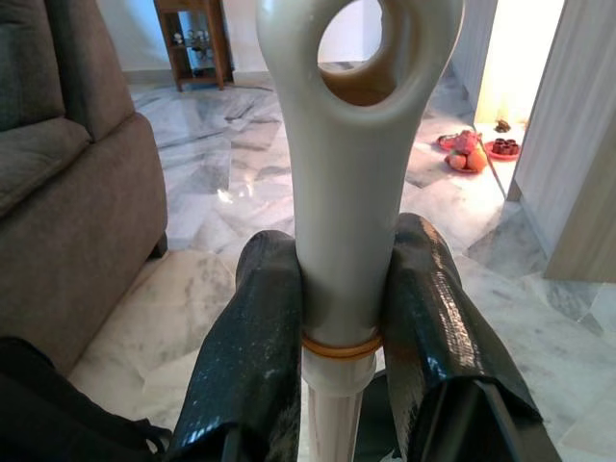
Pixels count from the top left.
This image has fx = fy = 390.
Tell me the distance from the viewpoint to the broom handle at (348, 173). Answer in metres. Answer in JSON. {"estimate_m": 0.067}
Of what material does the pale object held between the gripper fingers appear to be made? It appears to be made of smooth, hard plastic.
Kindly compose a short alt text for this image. A gripper with dark fingers holds a pale handle upright in a room with a sofa and dishes of fruit on the floor.
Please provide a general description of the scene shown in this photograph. Two dark gripper fingers hold a pale, upright handle with a hole through its top end in an indoor room. A brownish-grey sofa stands on the left, and a small wooden cabinet is visible against the far wall. On the right, red dishes of fruit rest on the floor near a brightly lit doorway.
Find the distance between the spot at pixel (19, 94) and the camera. Answer in metres. Answer in JSON. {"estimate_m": 0.796}
